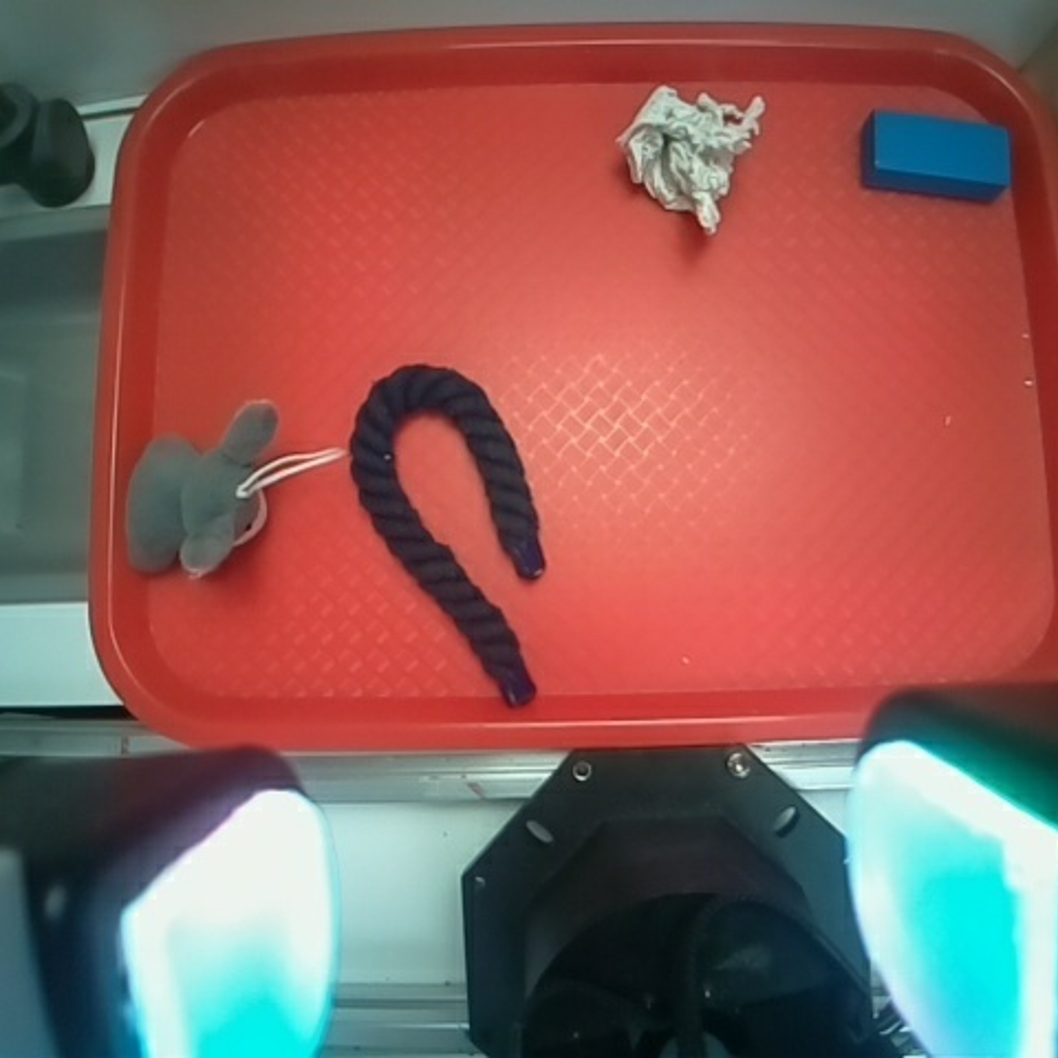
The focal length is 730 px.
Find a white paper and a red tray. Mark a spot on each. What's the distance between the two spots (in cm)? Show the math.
White paper: pixel (686, 146), depth ≈ 28.6 cm
Red tray: pixel (1052, 441), depth ≈ 29.7 cm
Gap across the image ≈ 19.4 cm
Depth gap = 29.7 − 28.6 = 1.1 cm
Total distance = √(gap across the image² + depth gap²) = √(19.4² + 1.1²) = 19.4 cm
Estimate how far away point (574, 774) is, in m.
0.282
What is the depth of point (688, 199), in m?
0.300
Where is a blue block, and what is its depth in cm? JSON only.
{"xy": [935, 155], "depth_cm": 29.8}
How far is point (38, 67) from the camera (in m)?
0.300
